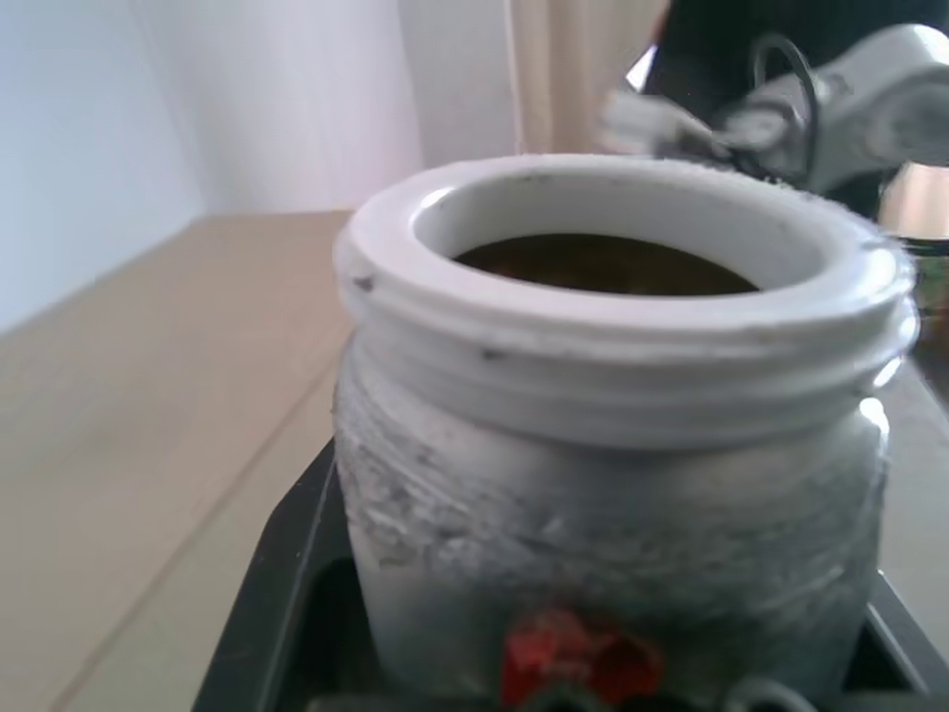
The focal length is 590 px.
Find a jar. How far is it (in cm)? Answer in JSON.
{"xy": [654, 463], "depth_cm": 5.1}
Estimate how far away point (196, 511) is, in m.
0.35
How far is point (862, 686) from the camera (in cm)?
6.2
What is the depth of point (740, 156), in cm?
29.1
